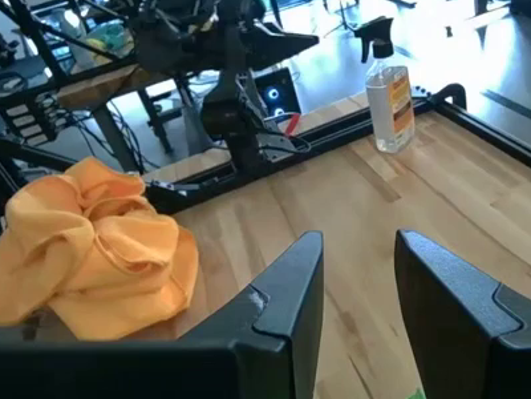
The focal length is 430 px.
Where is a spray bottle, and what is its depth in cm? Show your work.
Pixel: (388, 80)
Opposite edges: (375, 20), (400, 149)
Size in pixels = √((400 − 375)² + (149 − 20)²) = 131 px
Real size ≈ 21.9 cm
Depth = focal length × real size / size in pixels = 430 × 21.9 / 131 = 71.9 cm
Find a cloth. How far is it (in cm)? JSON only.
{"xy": [93, 257], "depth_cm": 46.4}
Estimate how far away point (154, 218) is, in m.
0.55
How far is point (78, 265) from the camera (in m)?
0.46
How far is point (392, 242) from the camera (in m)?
0.58
